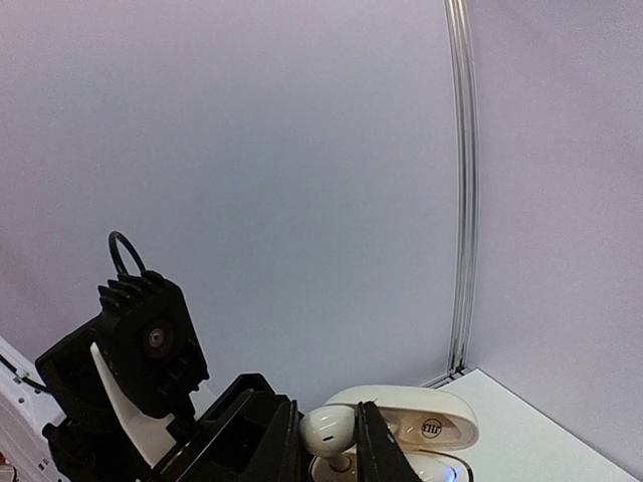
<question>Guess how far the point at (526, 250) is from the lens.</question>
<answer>55.2 centimetres</answer>
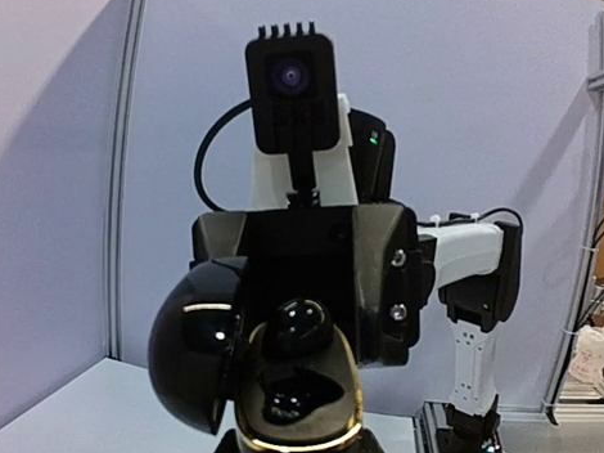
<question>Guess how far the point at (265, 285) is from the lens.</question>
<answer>18.9 centimetres</answer>
